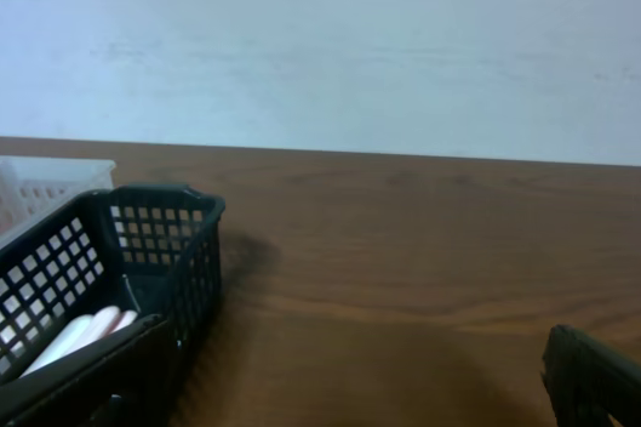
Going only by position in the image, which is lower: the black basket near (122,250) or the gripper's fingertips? the gripper's fingertips
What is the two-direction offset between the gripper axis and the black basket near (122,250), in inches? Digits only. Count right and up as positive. (-8.1, -4.1)
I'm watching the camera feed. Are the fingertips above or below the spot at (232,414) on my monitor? above
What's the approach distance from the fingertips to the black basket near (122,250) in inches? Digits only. 8.7
